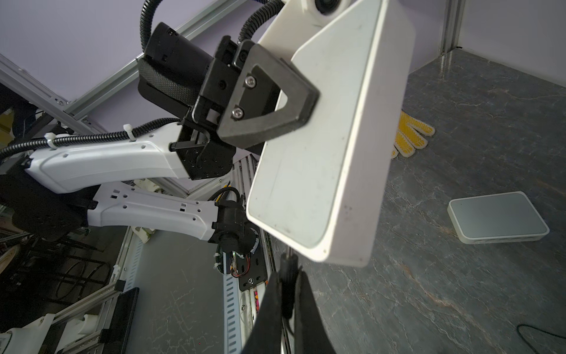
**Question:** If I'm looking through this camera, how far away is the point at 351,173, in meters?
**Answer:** 0.067 m

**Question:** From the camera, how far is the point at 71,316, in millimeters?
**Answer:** 637 mm

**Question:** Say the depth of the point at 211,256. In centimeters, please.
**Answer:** 55.4 cm

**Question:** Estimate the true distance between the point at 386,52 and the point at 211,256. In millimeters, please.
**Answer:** 601 mm

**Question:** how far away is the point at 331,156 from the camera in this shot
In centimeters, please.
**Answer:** 7.4 cm

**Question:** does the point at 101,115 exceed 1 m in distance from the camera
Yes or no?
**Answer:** no

